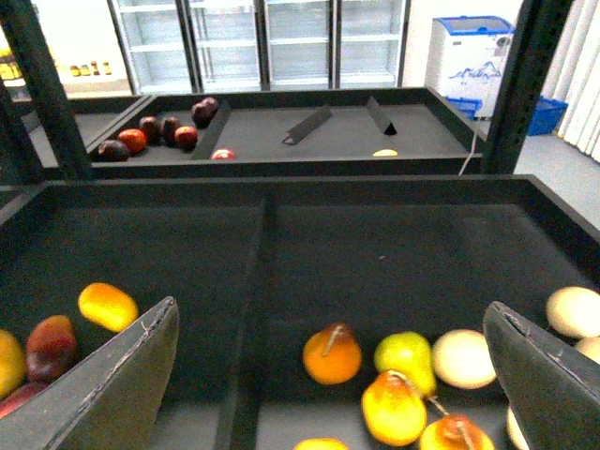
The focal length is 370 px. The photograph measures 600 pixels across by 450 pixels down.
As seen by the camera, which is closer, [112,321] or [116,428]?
[116,428]

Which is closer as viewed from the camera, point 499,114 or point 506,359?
point 506,359

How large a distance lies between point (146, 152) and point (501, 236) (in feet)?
3.595

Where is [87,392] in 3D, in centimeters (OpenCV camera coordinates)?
(-3.8, 2.9, 6.6)

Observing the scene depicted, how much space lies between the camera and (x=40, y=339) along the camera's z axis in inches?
21.31

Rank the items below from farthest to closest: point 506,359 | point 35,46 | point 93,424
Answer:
point 35,46
point 506,359
point 93,424

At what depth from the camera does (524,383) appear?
0.277 ft

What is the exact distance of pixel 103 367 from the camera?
2.81 inches

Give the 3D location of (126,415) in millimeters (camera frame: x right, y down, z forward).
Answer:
(-36, 38, 75)

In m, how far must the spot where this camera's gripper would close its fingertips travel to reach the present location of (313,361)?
0.451

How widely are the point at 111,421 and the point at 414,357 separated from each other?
49.1cm

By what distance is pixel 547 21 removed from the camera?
0.741 m

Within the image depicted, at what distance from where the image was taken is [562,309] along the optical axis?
56.4 centimetres

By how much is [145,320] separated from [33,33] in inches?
40.05

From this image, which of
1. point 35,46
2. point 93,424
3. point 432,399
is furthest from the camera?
point 35,46

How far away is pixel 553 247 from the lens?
30.77 inches

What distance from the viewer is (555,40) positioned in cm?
76.5

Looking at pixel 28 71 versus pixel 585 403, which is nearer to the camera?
pixel 585 403

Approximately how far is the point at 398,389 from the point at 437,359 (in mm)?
91

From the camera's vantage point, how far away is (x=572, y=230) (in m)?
0.751

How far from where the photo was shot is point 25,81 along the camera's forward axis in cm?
86.5

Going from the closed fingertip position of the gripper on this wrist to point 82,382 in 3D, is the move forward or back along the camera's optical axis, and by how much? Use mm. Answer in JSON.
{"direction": "back", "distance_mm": 33}

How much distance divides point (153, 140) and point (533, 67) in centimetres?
113.8

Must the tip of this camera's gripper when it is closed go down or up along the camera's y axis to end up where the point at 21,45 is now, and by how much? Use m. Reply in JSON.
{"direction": "up", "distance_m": 0.428}

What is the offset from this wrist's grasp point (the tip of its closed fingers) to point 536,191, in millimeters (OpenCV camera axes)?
(543, -111, 763)

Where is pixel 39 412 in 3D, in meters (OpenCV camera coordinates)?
(-0.043, 0.030, 0.062)
